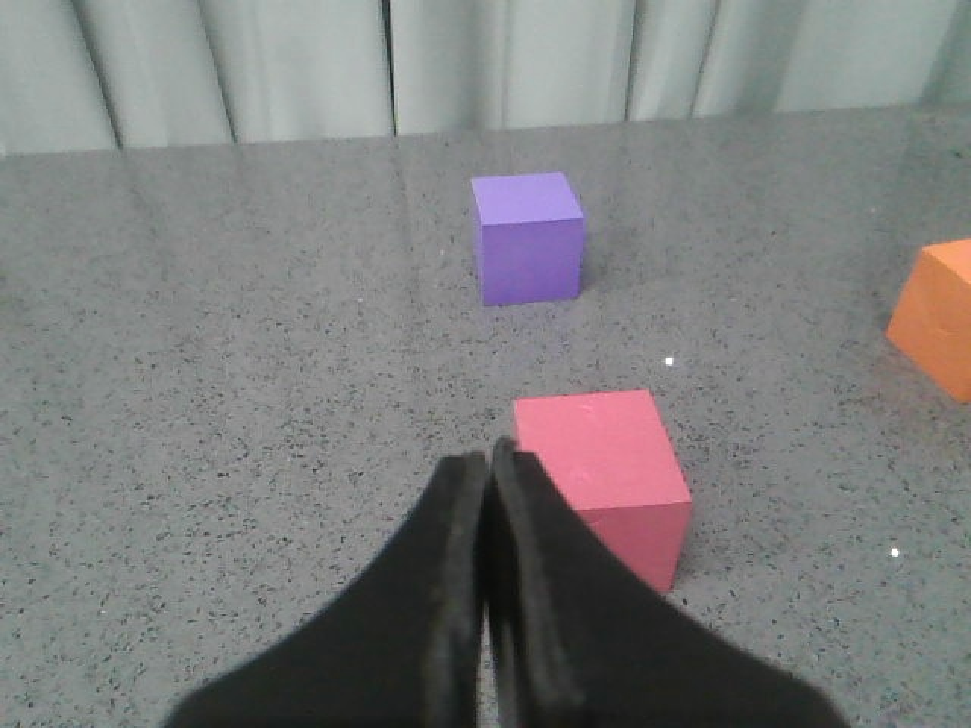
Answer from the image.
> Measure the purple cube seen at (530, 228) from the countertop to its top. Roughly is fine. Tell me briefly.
It's 6 cm tall.
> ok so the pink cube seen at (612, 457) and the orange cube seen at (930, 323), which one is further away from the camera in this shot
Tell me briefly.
The orange cube is farther.
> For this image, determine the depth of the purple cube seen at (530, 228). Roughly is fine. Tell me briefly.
Roughly 44 cm.
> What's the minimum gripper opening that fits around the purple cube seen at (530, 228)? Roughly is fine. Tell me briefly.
Something like 6 cm.
